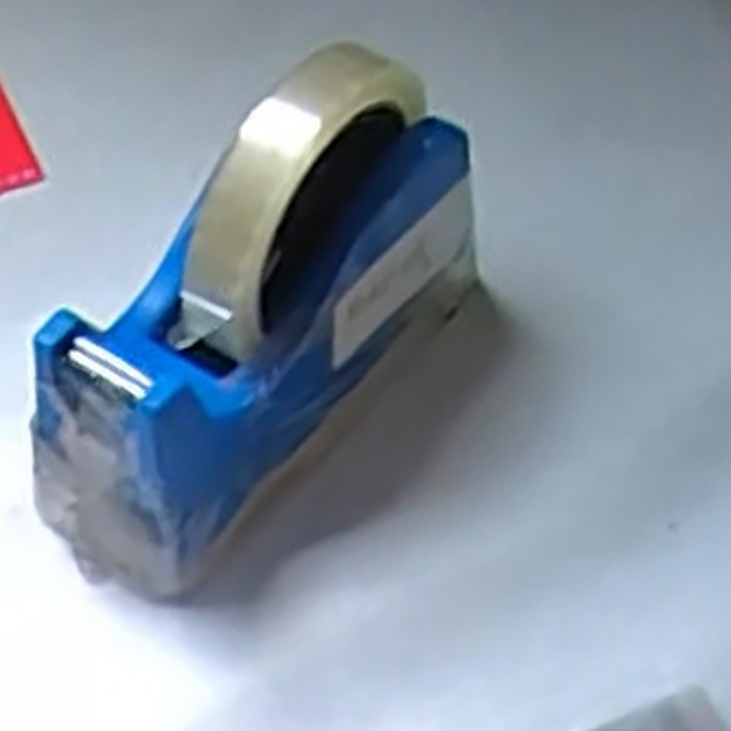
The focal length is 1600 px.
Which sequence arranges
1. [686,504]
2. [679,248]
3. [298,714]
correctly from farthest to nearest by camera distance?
[679,248] → [686,504] → [298,714]

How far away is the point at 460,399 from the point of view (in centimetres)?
52.7

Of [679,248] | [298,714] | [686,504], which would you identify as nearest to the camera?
[298,714]

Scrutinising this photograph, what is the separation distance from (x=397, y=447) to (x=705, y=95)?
0.21 metres

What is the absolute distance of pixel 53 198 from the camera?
0.57 m

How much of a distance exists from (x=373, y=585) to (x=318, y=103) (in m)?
0.15

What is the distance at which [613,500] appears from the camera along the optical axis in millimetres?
508

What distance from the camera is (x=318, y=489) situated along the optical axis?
0.51 metres

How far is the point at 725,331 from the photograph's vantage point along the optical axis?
55.3 centimetres

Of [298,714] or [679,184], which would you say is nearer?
[298,714]

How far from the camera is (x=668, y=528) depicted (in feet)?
1.65

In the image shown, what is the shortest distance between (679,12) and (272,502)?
280 millimetres

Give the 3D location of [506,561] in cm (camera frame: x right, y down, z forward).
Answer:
(4.3, 5.9, 49.3)

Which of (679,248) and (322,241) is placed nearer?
(322,241)

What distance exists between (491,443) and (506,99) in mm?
159

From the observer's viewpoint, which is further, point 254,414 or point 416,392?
point 416,392

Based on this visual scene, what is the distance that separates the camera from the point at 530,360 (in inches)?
21.28

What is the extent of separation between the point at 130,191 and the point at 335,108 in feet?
0.51

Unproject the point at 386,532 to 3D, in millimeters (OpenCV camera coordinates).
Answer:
(6, 52, 499)

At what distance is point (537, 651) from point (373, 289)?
0.384 ft

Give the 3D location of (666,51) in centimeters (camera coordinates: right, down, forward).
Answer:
(11.8, -12.4, 63.5)

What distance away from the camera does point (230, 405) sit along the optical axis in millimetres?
459

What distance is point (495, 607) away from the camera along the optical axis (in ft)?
1.58
